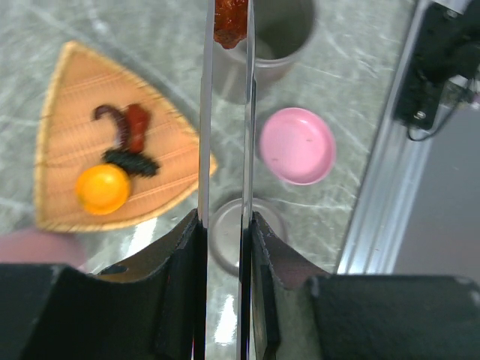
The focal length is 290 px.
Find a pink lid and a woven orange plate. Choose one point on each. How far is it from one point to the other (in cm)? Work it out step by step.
Pink lid: pixel (297, 142), depth ≈ 43.5 cm
Woven orange plate: pixel (88, 80), depth ≈ 36.2 cm
Gap across the image ≈ 28.1 cm
Depth gap = 43.5 − 36.2 = 7.3 cm
Straight-line distance = √(gap across the image² + depth gap²) = √(28.1² + 7.3²) = 29.0 cm
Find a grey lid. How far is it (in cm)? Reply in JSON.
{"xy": [223, 236], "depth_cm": 42.1}
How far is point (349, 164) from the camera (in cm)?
45.3
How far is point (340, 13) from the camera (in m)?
0.452
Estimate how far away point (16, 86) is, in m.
0.385
